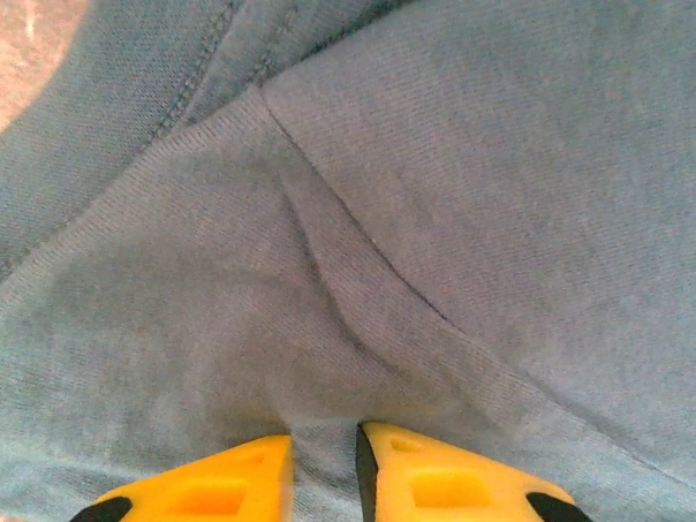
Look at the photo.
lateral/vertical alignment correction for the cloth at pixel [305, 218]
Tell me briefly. 0 in to the left and 2 in up, roughly.
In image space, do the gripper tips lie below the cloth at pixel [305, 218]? Yes.
